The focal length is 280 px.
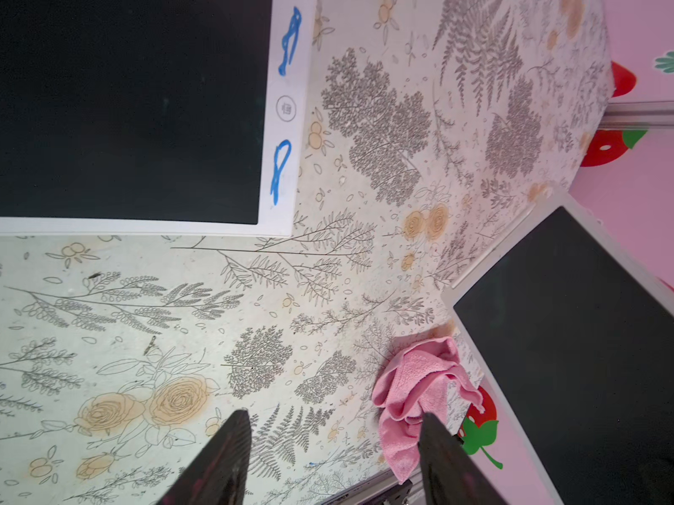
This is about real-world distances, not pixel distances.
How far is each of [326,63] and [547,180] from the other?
17.29 inches

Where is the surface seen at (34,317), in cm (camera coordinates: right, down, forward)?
(-15.2, 3.0, 14.4)

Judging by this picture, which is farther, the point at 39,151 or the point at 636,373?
the point at 636,373

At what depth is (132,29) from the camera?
131mm

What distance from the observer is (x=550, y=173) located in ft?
1.486

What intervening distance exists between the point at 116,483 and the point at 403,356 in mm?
272

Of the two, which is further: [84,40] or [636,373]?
[636,373]

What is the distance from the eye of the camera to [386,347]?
33.3cm

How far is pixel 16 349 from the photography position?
0.144 m

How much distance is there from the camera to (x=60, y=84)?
0.404ft

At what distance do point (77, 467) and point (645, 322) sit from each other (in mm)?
391

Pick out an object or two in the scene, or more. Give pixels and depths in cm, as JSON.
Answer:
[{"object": "white-framed drawing tablet", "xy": [603, 359], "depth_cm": 20.9}]

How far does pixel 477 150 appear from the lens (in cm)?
31.5

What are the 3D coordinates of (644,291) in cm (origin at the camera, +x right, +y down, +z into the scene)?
(21.9, 2.6, 19.6)

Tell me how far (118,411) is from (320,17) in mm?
265

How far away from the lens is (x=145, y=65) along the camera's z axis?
13.7 cm

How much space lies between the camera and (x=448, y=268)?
358 mm

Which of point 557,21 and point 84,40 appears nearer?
point 84,40
